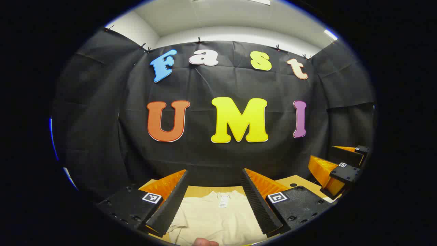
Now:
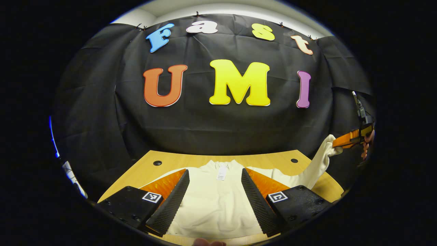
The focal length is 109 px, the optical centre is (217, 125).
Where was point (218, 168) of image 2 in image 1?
[220, 198]
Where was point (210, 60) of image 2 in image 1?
[211, 98]
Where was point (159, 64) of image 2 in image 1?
[162, 97]
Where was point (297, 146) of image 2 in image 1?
[296, 171]
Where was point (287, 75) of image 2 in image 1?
[284, 107]
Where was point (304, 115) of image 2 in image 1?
[301, 142]
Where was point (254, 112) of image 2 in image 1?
[254, 148]
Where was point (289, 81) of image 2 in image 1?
[285, 113]
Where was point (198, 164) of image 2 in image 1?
[200, 195]
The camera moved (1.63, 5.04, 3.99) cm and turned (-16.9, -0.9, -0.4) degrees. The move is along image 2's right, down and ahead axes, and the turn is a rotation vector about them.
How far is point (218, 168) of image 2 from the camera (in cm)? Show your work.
Same point in image 1: (220, 198)
Lens distortion: too large to triangulate
Depth ≈ 48.5 cm
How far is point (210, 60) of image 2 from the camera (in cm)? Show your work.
Same point in image 1: (211, 98)
Lens distortion: too large to triangulate
Depth ≈ 51.3 cm
